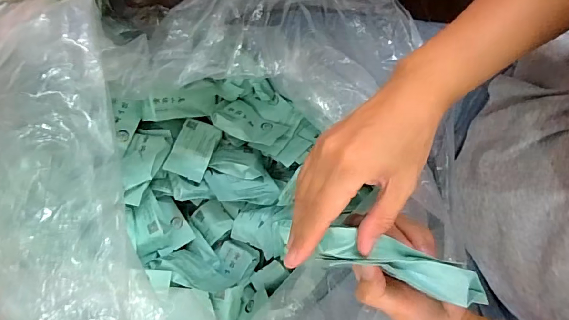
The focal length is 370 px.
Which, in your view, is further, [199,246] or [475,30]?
[199,246]

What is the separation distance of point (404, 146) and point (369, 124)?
28 millimetres

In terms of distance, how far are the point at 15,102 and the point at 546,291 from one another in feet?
1.539

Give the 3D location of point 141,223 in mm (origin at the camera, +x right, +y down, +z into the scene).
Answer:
(-193, 86, 504)

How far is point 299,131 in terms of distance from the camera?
22.91 inches

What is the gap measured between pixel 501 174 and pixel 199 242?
401 millimetres

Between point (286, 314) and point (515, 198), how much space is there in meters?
0.284

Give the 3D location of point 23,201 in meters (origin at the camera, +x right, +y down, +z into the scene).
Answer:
(-0.186, 0.030, 0.265)

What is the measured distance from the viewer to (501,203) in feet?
1.095

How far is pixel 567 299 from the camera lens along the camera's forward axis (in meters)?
0.322

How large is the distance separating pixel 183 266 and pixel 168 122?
21.4cm

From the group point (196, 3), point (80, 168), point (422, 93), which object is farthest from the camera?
point (196, 3)

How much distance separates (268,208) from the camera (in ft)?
1.850

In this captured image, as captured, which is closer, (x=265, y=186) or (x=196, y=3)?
(x=196, y=3)

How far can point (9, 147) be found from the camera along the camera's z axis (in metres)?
0.263

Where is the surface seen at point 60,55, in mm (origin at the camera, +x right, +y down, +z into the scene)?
(-181, -85, 301)

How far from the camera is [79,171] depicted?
0.287 m

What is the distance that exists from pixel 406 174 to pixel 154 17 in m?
0.384

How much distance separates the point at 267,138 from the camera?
1.817 ft

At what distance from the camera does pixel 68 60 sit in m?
0.304

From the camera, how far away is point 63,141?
286 mm

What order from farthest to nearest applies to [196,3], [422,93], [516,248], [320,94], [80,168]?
[320,94], [196,3], [516,248], [80,168], [422,93]

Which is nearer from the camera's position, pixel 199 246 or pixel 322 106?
pixel 322 106
